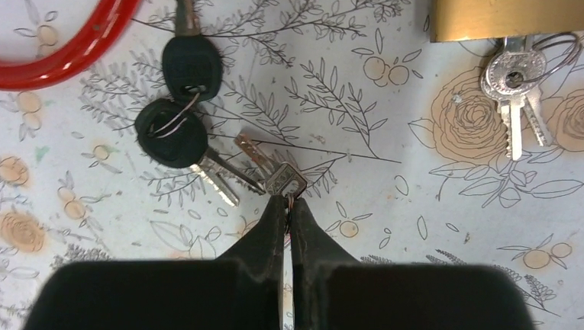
Pixel 453,10 — depth (inches)? Roughly is fine. Just the number.
4
pixel 511,277 further than 14 in from cam
Yes or no?
No
From where this photo was taken, how far away is pixel 473,193 (inches)? Roughly is fine. Just the number.
6
What's the depth of pixel 133,235 in this frame (inches)? Roughly is fine. Just the number.
7
What's the camera depth reading for pixel 255,103 (inches)? Roughly is fine. Just the number.
6
What's the camera's distance to pixel 543,118 (inches)? Roughly is fine. Just the number.
5
